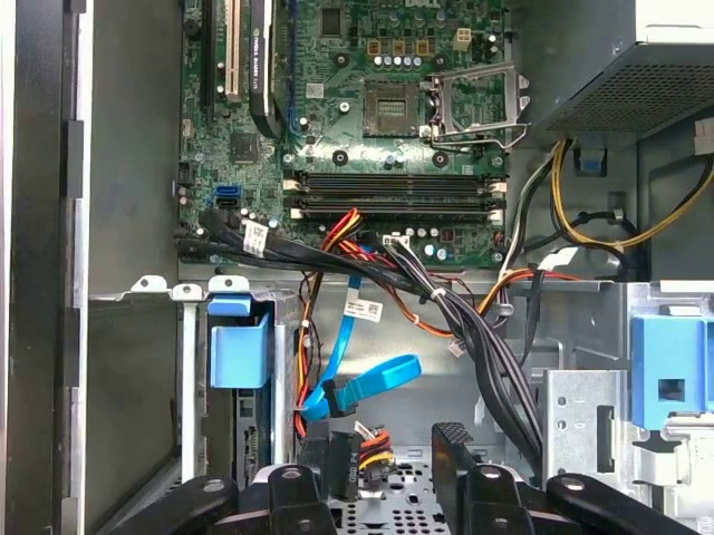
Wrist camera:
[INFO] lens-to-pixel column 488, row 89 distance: 33 cm
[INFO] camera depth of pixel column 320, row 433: 15 cm
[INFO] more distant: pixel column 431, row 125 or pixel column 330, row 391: pixel column 431, row 125
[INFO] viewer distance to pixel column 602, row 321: 20 cm
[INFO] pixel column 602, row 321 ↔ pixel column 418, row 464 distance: 19 cm
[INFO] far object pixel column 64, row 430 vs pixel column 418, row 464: pixel column 418, row 464
